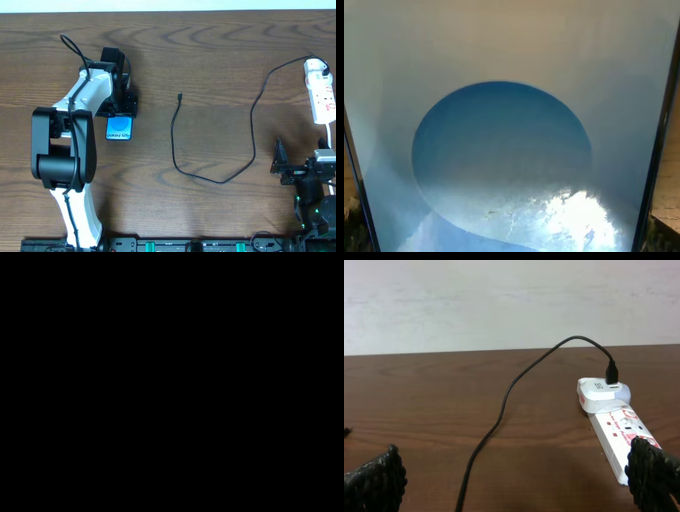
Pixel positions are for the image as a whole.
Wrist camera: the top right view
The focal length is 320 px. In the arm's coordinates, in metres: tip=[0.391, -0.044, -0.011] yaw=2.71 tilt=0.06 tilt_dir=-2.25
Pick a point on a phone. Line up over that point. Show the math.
Phone: at (500, 122)
Going straight down, the gripper lands at: (506, 233)
Offset right in the picture ≈ -0.002 m
Offset up in the picture ≈ 0.040 m
Picture right, in the arm's axes = (cos(yaw), sin(yaw)) = (cos(2.71), sin(2.71)) = (-0.908, 0.418)
Picture up, in the arm's axes = (-sin(yaw), cos(yaw)) = (-0.418, -0.908)
Move = offset right × picture right + offset up × picture up = -0.002 × (-0.908, 0.418) + 0.040 × (-0.418, -0.908) = (-0.015, -0.037) m
Goal = tip + move = (0.391, -0.044) + (-0.015, -0.037) = (0.376, -0.081) m
Distance to move = √((-0.015)² + (-0.037)²) = 0.040 m
Lined up before the move (within 0.02 m)? 0.040 ≥ 0.02, so no
